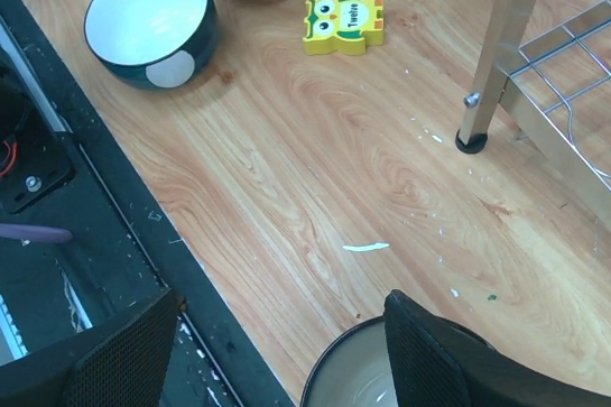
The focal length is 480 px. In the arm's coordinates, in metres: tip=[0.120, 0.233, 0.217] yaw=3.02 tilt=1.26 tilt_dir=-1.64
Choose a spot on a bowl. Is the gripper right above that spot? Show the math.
Bowl: at (153, 33)
Where the gripper would land: (331, 362)
Offset right in the picture ~ -0.158 m
Offset up in the picture ~ 0.299 m
Picture right, in the arm's axes = (cos(yaw), sin(yaw)) = (cos(3.02), sin(3.02)) = (-0.993, 0.121)
Picture up, in the arm's axes = (-sin(yaw), cos(yaw)) = (-0.121, -0.993)
Move = offset right * picture right + offset up * picture up = -0.158 * (-0.993, 0.121) + 0.299 * (-0.121, -0.993) = (0.121, -0.316) m
Target = tip + move = (0.120, 0.233) + (0.121, -0.316) = (0.241, -0.083) m
Length of the move = sqrt(0.121**2 + (-0.316)**2) = 0.338 m
Lined up (within 0.02 m)? 0.338 >= 0.02, so no
